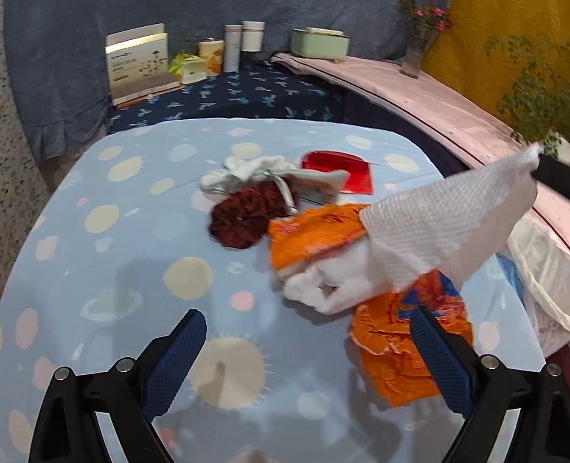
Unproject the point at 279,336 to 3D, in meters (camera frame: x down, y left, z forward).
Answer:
(0.084, 0.005, 0.198)

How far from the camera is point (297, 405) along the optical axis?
16.1 centimetres

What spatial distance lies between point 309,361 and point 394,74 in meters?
1.11

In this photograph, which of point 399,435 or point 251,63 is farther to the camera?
point 251,63

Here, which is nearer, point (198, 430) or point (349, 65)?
point (198, 430)

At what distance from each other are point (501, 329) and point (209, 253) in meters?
0.33

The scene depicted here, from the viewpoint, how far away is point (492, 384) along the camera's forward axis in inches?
1.87

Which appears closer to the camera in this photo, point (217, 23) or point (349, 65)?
point (217, 23)

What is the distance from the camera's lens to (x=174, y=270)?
0.23 meters

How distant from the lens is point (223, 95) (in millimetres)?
634

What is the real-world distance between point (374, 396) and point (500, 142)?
0.77m

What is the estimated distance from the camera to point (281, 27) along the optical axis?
0.79 meters

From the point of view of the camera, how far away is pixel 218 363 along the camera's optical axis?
7.02 inches

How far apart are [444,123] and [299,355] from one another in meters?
0.58

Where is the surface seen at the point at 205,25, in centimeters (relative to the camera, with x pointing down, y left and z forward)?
(-71.0, 29.3, 66.6)

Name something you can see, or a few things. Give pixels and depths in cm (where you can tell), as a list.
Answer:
- paper towel [445, 221]
- table [113, 264]: 22.8 cm
- orange wrapper [394, 360]: 15.1 cm

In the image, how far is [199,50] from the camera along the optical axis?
0.71 metres

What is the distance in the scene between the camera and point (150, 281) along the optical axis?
22.1 cm
